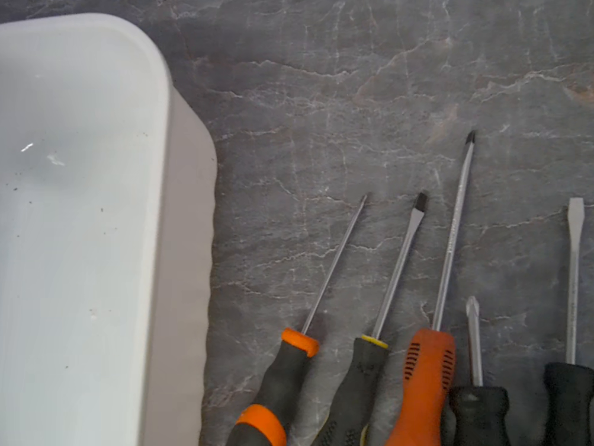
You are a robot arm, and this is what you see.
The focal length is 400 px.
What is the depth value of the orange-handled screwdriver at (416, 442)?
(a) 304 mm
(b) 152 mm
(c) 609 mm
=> b
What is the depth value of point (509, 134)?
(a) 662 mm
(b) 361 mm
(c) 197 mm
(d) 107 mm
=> c
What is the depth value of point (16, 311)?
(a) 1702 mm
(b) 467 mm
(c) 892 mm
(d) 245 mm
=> d
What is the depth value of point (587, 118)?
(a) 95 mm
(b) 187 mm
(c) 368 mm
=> b
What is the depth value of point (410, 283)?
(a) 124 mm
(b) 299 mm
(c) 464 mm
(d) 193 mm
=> d
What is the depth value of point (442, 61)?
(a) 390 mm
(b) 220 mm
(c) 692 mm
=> b
